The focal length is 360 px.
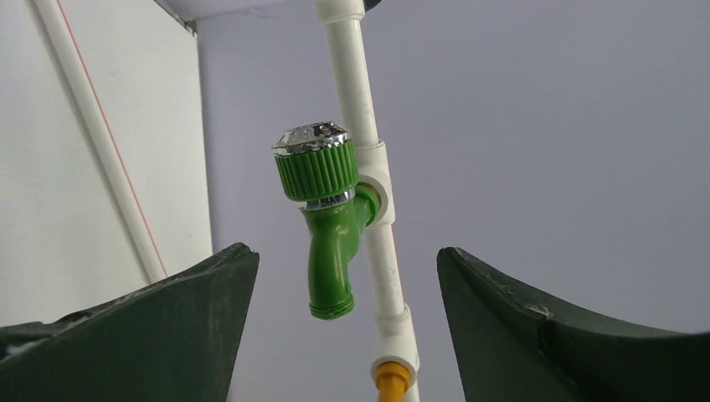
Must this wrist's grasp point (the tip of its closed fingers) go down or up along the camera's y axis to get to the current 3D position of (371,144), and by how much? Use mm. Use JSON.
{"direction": "up", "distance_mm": 58}

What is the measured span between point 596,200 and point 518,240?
0.15 m

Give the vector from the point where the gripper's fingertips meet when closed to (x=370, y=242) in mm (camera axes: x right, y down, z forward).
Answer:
(17, 16, 139)

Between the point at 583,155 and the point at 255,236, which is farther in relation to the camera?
the point at 255,236

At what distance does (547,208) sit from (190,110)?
0.72 meters

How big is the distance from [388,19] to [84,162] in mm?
599

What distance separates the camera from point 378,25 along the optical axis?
2.436 feet

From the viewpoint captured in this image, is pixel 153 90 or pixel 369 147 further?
pixel 153 90

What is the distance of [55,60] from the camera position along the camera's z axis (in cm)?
44.4

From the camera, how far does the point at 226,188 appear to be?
773 millimetres

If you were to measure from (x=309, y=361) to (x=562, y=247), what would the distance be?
1.697 feet

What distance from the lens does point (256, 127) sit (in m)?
0.78

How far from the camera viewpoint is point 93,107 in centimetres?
46.5

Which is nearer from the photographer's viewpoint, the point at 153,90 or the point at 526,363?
the point at 526,363

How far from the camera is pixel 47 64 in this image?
0.43 meters

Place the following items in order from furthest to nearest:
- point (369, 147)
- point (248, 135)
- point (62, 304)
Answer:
point (248, 135), point (62, 304), point (369, 147)

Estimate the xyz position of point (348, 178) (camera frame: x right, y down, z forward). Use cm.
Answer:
(-0.2, -1.0, 16.9)

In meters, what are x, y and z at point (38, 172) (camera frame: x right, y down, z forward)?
(-0.354, -0.031, 0.403)

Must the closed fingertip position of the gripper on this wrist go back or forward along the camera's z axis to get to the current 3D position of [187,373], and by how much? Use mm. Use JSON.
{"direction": "back", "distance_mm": 64}

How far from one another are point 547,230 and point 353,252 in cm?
57.2

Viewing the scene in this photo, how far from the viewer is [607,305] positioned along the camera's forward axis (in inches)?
23.94

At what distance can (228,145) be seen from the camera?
2.565ft

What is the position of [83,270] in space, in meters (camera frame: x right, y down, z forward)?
(-0.332, 0.088, 0.442)

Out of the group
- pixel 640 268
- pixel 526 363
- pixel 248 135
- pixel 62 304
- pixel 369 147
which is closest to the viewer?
pixel 526 363

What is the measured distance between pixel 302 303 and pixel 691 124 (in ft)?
2.51

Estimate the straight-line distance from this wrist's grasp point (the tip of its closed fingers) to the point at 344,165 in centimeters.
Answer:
3.8

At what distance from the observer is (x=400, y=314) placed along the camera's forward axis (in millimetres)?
308
